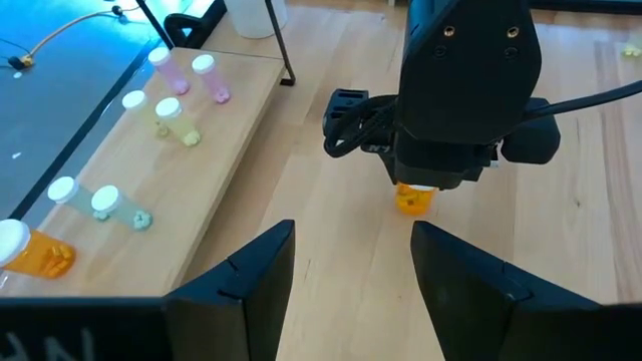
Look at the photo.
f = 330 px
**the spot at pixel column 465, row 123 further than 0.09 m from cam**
yes

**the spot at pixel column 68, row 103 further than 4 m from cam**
no

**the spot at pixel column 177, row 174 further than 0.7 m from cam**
no

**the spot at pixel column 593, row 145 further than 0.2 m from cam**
yes

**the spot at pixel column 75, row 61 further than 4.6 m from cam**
no

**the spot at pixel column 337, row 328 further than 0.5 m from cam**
no

